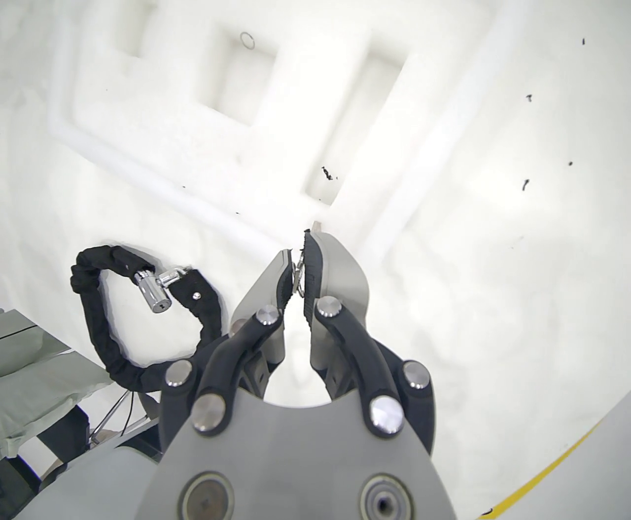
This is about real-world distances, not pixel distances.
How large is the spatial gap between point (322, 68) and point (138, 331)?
1.156 ft

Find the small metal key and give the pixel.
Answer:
(297, 278)

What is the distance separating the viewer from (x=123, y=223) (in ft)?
0.834

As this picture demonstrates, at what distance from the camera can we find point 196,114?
16.8cm

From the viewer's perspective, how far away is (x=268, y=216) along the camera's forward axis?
0.176m

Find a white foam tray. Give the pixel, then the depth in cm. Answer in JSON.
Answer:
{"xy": [163, 163], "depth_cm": 18.1}

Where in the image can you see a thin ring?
[246,40]

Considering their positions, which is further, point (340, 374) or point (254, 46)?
point (254, 46)

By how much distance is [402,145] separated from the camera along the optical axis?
0.512ft

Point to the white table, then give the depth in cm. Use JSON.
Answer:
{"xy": [493, 245], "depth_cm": 17.2}

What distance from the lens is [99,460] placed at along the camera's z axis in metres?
0.386

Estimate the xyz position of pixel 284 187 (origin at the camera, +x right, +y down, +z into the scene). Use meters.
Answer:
(-0.015, -0.047, 0.168)

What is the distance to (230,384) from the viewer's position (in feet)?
0.213

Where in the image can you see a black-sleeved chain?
[94, 306]

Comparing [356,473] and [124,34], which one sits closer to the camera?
[356,473]

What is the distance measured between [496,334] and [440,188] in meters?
0.136

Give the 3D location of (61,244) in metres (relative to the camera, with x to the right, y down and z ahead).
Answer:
(-0.315, -0.011, 0.292)

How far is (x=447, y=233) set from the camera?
178 millimetres

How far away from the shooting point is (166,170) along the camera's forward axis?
0.182 metres

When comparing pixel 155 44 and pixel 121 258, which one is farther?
pixel 121 258

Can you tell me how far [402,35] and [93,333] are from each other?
0.435m

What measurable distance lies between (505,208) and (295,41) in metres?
0.184
